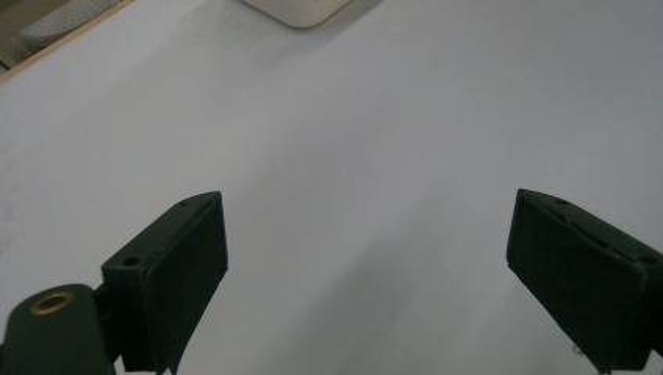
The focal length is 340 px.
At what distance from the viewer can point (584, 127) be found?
16.7cm

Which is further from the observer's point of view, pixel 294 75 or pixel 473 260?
pixel 294 75

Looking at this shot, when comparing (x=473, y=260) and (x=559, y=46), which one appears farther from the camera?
(x=559, y=46)

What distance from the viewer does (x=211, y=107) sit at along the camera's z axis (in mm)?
228

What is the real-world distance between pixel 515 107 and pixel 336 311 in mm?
140

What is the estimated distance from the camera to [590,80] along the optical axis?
180 millimetres

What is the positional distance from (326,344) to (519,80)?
0.172 meters

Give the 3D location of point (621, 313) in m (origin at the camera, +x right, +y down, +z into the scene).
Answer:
(0.054, 0.024, 0.063)

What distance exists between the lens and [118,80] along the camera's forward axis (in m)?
0.266

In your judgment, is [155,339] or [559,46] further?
[559,46]

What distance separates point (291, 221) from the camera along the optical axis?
17.2cm

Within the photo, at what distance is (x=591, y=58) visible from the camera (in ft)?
0.612

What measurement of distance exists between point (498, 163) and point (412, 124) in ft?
0.161

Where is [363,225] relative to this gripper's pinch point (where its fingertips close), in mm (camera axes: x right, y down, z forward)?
(6, 11, 50)

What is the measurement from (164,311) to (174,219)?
0.070ft

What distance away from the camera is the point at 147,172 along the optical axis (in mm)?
209

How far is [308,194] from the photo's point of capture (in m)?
0.178

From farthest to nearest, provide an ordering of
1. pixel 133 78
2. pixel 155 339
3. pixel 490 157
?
pixel 133 78 → pixel 490 157 → pixel 155 339

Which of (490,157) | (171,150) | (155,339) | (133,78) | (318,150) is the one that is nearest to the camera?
(155,339)

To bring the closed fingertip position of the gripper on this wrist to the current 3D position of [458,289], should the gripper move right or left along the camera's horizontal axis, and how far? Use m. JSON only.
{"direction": "right", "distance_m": 0.043}

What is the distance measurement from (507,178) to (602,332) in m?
0.103

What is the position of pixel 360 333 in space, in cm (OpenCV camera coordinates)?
(1.2, 6.0, 13.9)

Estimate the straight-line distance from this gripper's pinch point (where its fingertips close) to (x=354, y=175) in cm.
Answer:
6.7

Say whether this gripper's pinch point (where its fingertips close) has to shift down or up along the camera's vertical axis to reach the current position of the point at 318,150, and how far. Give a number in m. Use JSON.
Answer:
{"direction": "up", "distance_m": 0.028}

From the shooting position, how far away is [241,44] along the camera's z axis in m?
0.258

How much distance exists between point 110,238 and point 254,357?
11.2 cm

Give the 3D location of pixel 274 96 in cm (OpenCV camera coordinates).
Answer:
(-3.8, -6.0, 22.1)
